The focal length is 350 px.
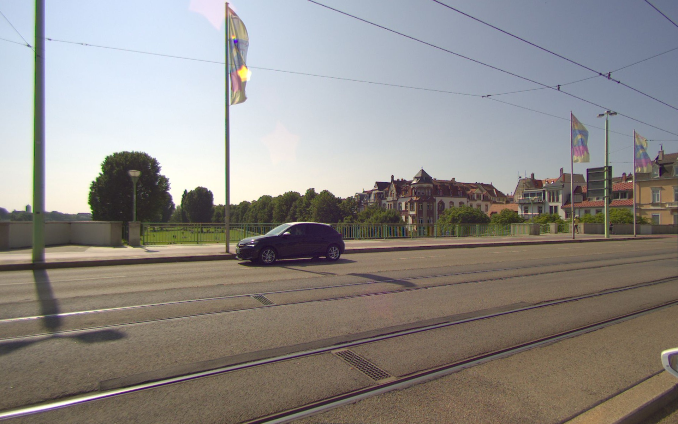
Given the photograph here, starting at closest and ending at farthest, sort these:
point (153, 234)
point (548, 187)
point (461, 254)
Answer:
point (461, 254)
point (153, 234)
point (548, 187)

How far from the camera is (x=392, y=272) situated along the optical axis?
28.2ft

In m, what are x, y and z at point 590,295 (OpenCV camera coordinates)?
(4.58, 1.43, 6.40)

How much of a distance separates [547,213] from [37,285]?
228 ft

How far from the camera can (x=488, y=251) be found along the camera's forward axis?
15494mm

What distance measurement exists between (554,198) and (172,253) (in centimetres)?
7742

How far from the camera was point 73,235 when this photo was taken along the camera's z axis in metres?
16.6

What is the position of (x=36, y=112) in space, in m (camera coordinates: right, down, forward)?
(-9.92, -3.17, 11.28)

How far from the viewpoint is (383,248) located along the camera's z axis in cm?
1711

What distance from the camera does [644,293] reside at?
21.3 ft

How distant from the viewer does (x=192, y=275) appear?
870 centimetres

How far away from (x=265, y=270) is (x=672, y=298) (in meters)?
8.70

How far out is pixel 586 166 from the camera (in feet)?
106

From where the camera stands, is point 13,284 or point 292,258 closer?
point 13,284

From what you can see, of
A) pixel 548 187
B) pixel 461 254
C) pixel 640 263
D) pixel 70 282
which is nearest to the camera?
pixel 70 282

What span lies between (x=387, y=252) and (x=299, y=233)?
4662 millimetres

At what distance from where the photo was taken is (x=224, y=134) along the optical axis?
14265 millimetres

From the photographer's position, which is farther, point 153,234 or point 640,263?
point 153,234

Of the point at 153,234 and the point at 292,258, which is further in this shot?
the point at 153,234

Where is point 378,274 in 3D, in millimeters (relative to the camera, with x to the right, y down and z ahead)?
(895, 1374, 8391)

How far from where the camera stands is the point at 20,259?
10.8 metres

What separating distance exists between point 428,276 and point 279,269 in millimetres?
4129

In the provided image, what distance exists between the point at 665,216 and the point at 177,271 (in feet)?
235
